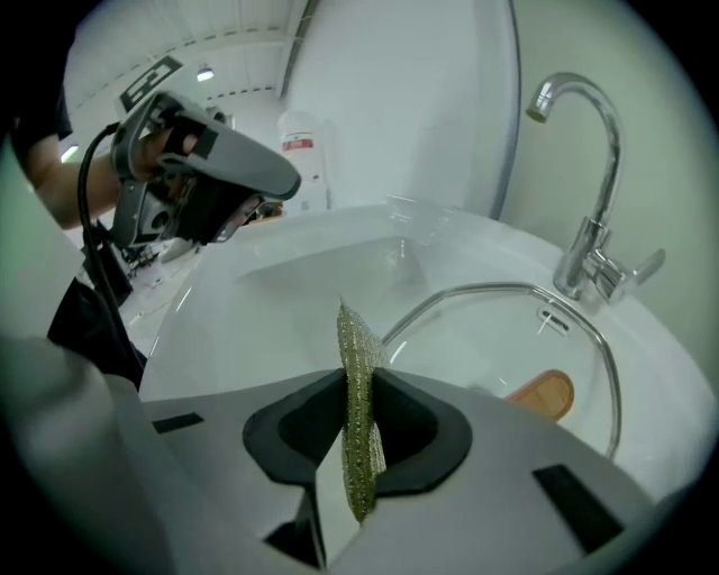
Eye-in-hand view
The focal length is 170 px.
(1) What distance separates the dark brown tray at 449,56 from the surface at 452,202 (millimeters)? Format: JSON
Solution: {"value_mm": null}
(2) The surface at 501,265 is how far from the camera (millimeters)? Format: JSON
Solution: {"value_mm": 220}
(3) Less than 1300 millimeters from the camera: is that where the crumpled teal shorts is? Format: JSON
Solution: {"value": null}
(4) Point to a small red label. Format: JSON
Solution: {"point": [298, 145]}
